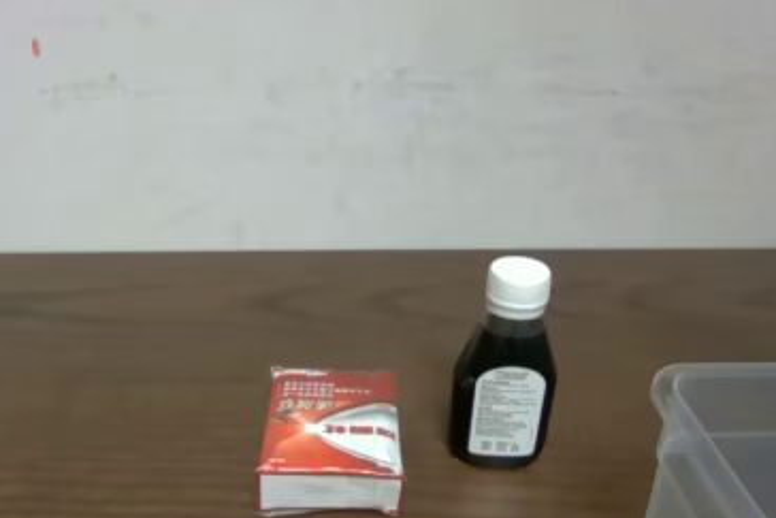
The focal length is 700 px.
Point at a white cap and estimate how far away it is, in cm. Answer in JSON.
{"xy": [516, 276], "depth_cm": 32.6}
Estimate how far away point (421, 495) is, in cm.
35.3
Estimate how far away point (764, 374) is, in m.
0.264
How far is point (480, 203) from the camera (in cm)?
60.1
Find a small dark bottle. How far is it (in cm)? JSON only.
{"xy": [504, 369], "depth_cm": 34.1}
